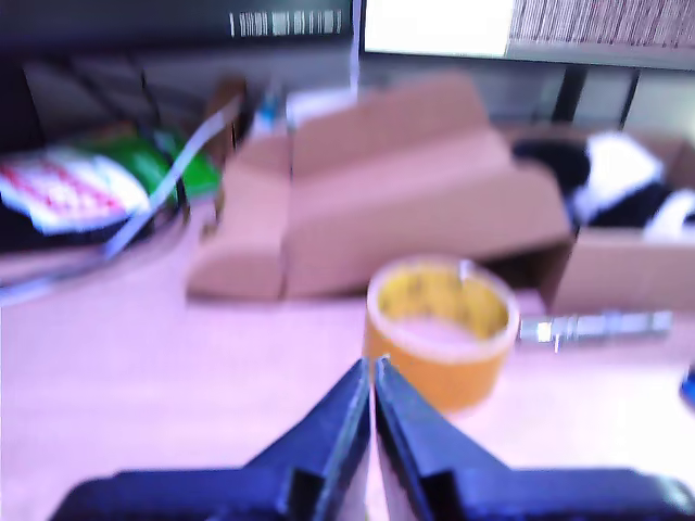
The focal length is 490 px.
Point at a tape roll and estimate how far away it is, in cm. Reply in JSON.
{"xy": [447, 293], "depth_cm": 32.2}
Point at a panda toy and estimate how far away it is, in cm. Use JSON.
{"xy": [611, 183], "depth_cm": 39.0}
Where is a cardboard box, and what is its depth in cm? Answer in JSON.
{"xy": [406, 173], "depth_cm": 43.8}
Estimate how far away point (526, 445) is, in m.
0.263
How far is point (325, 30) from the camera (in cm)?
47.3
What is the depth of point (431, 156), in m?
0.451
